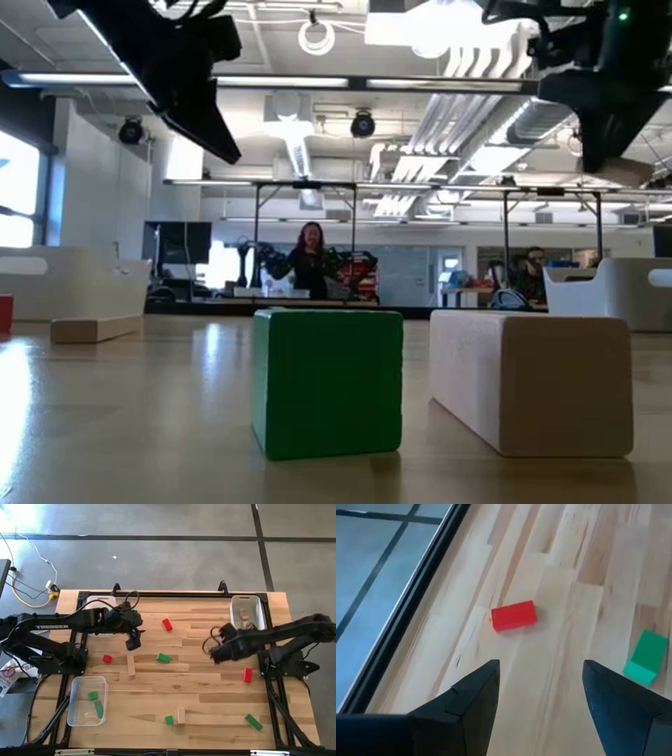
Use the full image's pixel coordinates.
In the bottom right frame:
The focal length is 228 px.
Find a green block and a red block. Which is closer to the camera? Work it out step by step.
Green block: at (646, 657), depth ≈ 25.2 cm
Red block: at (513, 614), depth ≈ 31.1 cm
Comparison: 25.2 < 31.1
Closer: green block
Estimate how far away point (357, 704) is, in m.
0.30
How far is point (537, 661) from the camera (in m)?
0.29
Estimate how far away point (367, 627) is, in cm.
153.2
